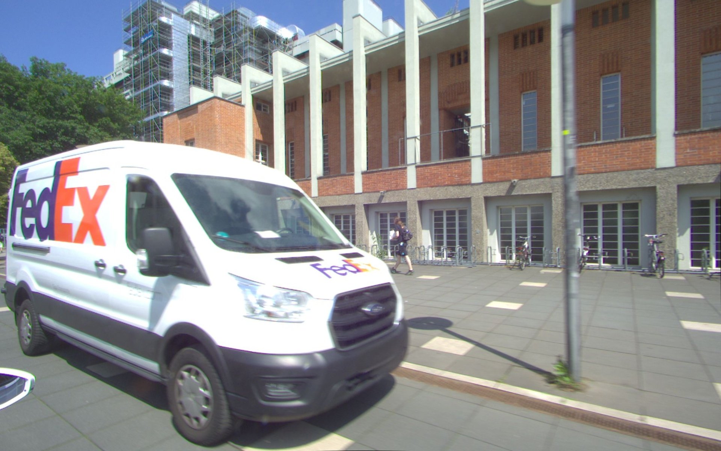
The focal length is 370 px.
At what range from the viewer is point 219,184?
3513 millimetres

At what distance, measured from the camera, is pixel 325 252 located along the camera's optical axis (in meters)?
3.39

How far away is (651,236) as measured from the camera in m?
12.0

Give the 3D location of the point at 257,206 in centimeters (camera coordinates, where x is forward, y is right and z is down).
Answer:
(482, -135, -32)

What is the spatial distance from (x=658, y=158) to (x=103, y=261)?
14439mm

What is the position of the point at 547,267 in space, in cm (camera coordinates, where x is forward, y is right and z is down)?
(1254, 634, 114)

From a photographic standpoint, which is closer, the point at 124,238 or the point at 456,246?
the point at 124,238

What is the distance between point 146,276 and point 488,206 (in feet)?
46.4

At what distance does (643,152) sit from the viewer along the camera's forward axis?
11.8 meters

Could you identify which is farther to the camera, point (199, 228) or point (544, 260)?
point (544, 260)

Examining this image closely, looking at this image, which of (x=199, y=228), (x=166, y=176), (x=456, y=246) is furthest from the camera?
(x=456, y=246)

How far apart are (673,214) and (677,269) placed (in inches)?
65.3

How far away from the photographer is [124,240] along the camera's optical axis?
3.34 meters

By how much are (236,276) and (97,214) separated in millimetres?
2096

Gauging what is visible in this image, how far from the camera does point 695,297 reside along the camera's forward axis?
7562mm

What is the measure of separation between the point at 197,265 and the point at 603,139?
16568 millimetres

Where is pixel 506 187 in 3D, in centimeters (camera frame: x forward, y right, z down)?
(1424, 562, -165)

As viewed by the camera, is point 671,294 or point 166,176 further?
point 671,294

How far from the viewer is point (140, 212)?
3.47 m

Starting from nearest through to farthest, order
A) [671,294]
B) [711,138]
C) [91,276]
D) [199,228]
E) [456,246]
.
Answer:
[199,228] → [91,276] → [671,294] → [711,138] → [456,246]

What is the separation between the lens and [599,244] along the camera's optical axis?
13.2 meters

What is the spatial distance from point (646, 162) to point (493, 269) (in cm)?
571

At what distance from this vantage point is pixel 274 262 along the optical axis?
2.76m
